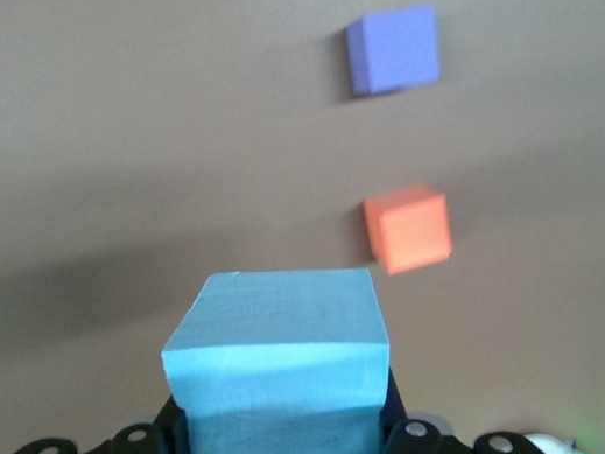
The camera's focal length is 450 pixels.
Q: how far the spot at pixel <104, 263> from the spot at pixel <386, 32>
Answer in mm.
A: 338
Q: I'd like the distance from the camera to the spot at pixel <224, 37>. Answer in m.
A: 0.402
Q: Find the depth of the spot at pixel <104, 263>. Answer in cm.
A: 45.1
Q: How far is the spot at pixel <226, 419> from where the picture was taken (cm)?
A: 12.7
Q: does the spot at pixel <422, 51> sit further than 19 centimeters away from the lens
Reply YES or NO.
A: YES.
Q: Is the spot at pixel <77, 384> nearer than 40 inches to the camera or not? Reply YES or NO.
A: YES.
